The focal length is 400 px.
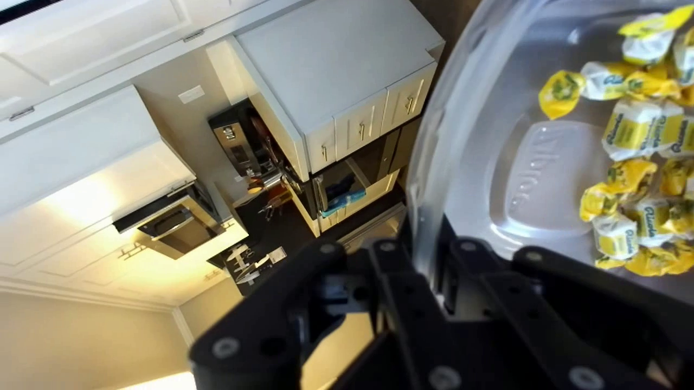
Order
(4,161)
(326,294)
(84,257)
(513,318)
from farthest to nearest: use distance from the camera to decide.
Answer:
(84,257) → (4,161) → (326,294) → (513,318)

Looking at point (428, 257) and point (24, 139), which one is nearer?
point (428, 257)

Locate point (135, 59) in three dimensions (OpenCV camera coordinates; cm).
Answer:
(-83.6, -53.6, 155.8)

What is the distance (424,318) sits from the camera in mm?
87

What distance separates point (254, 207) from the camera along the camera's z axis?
303.2 cm

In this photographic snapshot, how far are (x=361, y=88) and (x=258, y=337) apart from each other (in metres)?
1.62

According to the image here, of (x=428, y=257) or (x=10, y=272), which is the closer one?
(x=428, y=257)

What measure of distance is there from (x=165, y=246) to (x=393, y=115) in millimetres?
1447

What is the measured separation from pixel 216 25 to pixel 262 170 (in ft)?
3.60

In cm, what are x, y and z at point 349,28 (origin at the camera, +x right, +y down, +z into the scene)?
(-0.1, -70.6, 167.4)

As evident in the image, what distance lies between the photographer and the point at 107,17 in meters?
1.34

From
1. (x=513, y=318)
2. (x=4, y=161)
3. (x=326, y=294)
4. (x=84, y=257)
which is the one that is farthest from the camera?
(x=84, y=257)

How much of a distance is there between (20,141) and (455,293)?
2.03m

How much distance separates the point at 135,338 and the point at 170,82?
178.6 cm

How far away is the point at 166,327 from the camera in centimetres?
306.2

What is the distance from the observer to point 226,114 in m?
2.08

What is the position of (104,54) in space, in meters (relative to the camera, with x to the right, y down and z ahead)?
(-0.905, -0.524, 1.470)

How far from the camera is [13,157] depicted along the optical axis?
159.3 centimetres

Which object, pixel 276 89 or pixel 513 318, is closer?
pixel 513 318

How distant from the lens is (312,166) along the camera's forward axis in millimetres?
1905

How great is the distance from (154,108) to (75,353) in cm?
133.2

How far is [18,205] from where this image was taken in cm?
154.4

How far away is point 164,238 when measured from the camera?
2.15 meters
